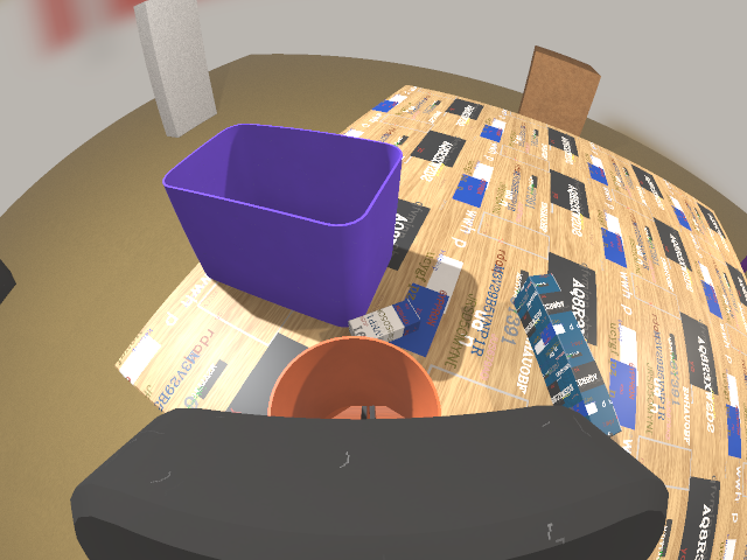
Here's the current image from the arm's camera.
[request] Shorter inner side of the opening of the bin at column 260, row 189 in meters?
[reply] About 0.13 m
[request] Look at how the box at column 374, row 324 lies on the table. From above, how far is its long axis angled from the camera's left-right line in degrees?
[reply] About 25 degrees
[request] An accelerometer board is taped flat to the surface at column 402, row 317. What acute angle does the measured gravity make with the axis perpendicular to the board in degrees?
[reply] About 0 degrees
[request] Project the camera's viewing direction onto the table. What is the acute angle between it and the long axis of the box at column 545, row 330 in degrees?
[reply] About 11 degrees
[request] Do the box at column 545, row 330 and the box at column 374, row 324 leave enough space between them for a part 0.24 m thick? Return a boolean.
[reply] False
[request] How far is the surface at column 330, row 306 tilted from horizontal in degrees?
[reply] About 90 degrees
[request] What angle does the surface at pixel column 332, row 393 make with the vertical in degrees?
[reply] About 7 degrees
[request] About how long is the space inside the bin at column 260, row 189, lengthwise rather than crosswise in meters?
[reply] About 0.21 m
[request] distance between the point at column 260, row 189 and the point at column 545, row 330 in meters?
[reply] About 0.39 m
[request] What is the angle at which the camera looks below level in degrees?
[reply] About 52 degrees
